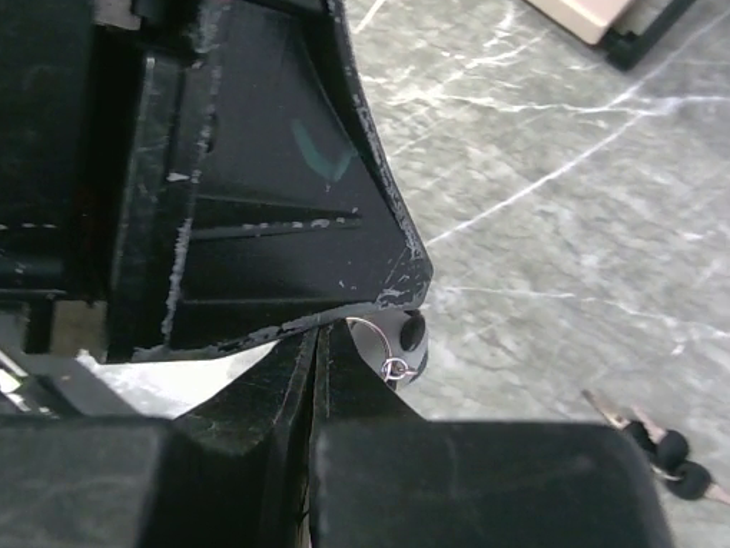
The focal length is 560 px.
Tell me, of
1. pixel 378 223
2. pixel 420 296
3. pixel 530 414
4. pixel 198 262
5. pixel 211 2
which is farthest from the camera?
pixel 530 414

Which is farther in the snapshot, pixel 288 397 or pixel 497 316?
pixel 497 316

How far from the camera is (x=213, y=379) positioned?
414mm

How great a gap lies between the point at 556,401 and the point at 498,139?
199 mm

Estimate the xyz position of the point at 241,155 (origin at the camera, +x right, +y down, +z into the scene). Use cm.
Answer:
(-2.2, -2.1, 10.0)

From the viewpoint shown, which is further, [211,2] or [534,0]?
[534,0]

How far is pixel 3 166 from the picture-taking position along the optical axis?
6.8 cm

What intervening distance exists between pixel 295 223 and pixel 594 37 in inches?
15.55

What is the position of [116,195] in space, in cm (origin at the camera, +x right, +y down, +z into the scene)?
(-3.7, -1.2, 8.1)

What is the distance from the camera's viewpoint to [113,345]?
0.09 meters

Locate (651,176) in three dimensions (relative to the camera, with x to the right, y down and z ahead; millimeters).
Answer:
(217, -74, 431)

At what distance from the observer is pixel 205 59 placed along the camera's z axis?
7.7 centimetres

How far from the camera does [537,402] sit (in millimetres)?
413

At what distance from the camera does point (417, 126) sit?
434 millimetres

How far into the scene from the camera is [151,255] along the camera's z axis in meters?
0.09

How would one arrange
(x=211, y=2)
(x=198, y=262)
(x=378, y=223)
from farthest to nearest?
(x=378, y=223)
(x=198, y=262)
(x=211, y=2)

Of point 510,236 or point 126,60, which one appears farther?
point 510,236

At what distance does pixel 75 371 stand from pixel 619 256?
0.42 meters

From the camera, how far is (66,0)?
0.06 meters

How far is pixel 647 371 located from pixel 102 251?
0.42 m

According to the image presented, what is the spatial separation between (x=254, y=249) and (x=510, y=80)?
0.39 meters

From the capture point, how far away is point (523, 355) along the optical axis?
1.365ft

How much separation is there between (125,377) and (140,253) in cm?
36.9
